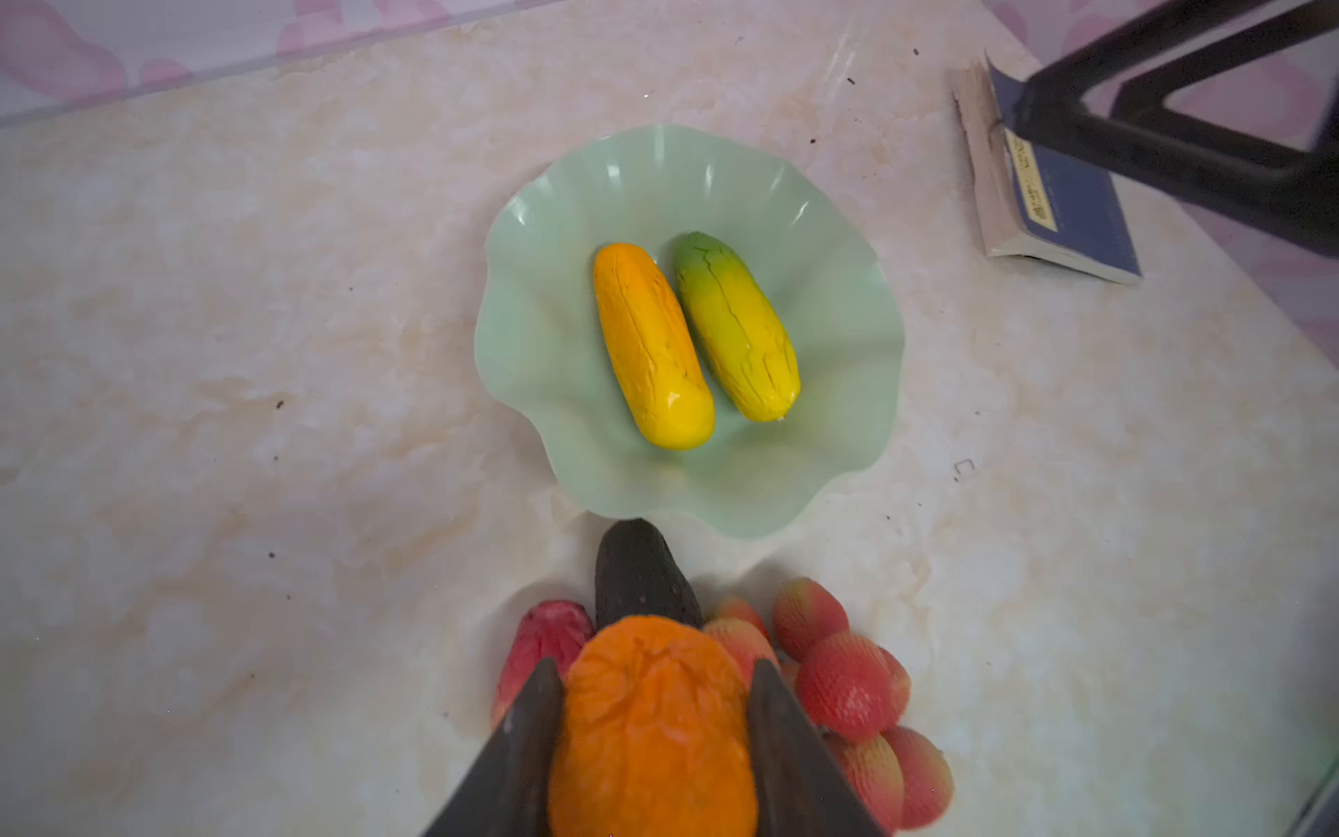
With left and right reversed by mistake, which of the yellow fruit at pixel (648, 341) or the book would be picked as 'the one on the left'?
the book
Which direction, as seen by the camera, would carry the book away from the yellow fruit at pixel (648, 341) rather than toward it: right or left?
right
Flicking between left and right images of a stereo camera here, which would appear to jump less: the book or the yellow fruit at pixel (648, 341)?
the book
A robot ignoring depth compares the image sizes of the book and the yellow fruit at pixel (648, 341). Would it overestimate or underestimate the true size of the yellow fruit at pixel (648, 341) relative to the book?
overestimate
Treating the image as a 2D array with row 0 at the bottom, is the book in a higher-numbered row than the yellow fruit at pixel (648, 341)?
yes
